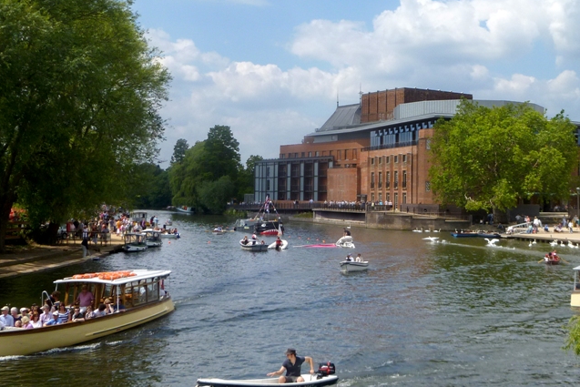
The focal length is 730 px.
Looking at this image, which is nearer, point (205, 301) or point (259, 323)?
point (259, 323)

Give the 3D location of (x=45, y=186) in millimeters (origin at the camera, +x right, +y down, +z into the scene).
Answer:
(-18456, -604, 56953)

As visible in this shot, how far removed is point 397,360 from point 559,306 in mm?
14962

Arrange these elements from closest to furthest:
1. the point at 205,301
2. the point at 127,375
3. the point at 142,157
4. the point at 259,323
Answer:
the point at 127,375, the point at 259,323, the point at 205,301, the point at 142,157

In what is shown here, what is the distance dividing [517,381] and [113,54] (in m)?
39.7

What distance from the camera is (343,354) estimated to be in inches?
1116

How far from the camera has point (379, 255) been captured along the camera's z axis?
69.0 metres

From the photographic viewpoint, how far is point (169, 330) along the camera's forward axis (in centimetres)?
3341

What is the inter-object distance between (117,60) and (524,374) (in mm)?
39736

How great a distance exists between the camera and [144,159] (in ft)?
229

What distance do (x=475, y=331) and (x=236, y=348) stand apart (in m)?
10.7

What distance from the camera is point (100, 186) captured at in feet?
195

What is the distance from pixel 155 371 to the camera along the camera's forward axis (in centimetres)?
2644

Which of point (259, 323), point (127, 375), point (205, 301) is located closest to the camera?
point (127, 375)

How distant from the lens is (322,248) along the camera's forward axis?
258ft

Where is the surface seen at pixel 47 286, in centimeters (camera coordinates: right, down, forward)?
(-1382, 529, 4340)

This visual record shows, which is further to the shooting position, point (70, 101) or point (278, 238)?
point (278, 238)

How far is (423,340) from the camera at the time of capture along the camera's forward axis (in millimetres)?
30679

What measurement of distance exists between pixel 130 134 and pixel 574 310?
38.7m

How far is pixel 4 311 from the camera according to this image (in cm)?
2888

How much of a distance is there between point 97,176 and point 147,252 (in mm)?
14176

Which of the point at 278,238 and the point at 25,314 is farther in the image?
the point at 278,238

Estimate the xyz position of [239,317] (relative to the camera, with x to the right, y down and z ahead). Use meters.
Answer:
(-2.42, 6.08, 36.45)
